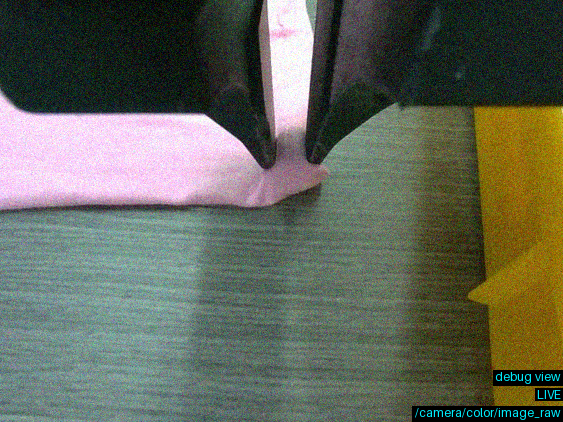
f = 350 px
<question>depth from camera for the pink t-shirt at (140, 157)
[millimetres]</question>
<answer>Approximately 151mm.</answer>
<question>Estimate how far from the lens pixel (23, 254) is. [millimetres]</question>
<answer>The camera is 123mm from pixel (23, 254).</answer>
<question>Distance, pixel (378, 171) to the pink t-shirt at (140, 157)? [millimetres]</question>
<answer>That's roughly 105mm.</answer>
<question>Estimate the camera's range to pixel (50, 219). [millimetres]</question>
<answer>It's roughly 132mm from the lens.</answer>
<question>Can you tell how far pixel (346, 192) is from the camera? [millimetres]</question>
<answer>Pixel (346, 192) sits about 146mm away.</answer>
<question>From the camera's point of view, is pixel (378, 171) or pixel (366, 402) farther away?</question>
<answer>Pixel (378, 171) sits farther back.</answer>
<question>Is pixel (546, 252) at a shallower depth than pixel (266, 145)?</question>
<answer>yes</answer>
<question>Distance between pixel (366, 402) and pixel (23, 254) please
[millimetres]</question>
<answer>Estimated: 127mm.</answer>
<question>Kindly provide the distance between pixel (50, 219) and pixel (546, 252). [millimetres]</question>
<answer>About 158mm apart.</answer>
